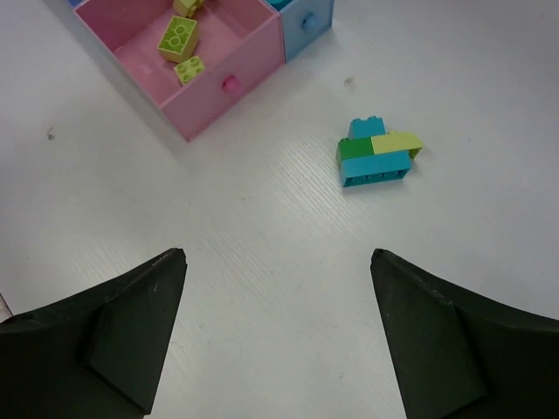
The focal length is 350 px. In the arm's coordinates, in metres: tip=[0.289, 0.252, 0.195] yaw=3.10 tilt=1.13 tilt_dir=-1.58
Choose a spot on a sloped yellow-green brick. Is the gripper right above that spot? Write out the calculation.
Sloped yellow-green brick: at (395, 141)
Where the gripper would land: (294, 283)
Error right in the picture: about 0.101 m
Error up in the picture: about 0.130 m
Picture right, in the arm's axes = (cos(yaw), sin(yaw)) = (cos(3.10), sin(3.10)) = (-0.999, 0.042)
Picture up, in the arm's axes = (-sin(yaw), cos(yaw)) = (-0.042, -0.999)
Move = error right * picture right + error up * picture up = 0.101 * (-0.999, 0.042) + 0.130 * (-0.042, -0.999) = (-0.106, -0.126) m
Goal = tip + move = (0.289, 0.252) + (-0.106, -0.126) = (0.183, 0.126) m
Distance to move = sqrt((-0.106)^2 + (-0.126)^2) = 0.165 m
Lined up (within 0.02 m)? 0.165 >= 0.02, so no
